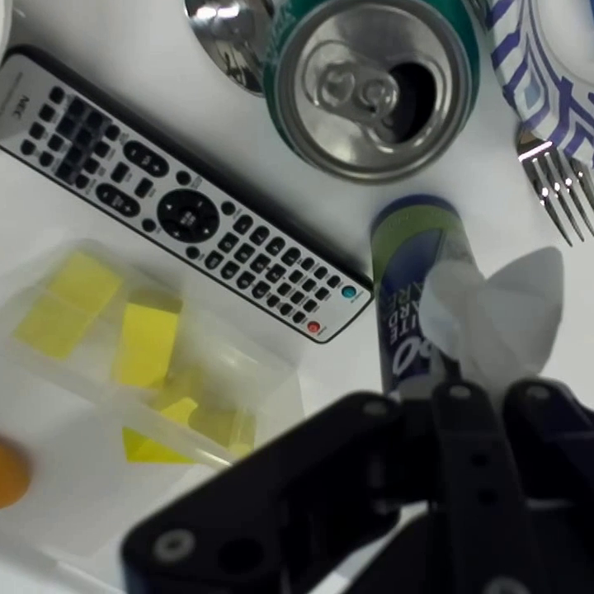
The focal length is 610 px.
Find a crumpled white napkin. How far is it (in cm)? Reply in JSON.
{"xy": [504, 318], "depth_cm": 15.6}
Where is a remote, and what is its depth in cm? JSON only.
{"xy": [173, 198], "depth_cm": 28.9}
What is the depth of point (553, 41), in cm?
26.4
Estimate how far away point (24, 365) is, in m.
0.228
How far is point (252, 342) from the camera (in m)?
0.367
